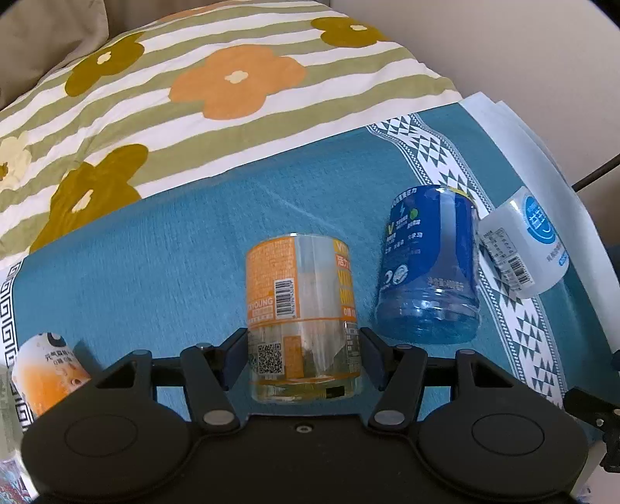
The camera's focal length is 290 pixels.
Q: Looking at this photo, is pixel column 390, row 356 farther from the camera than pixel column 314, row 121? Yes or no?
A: No.
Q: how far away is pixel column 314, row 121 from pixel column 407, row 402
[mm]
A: 509mm.
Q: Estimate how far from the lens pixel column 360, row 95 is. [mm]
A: 495mm.
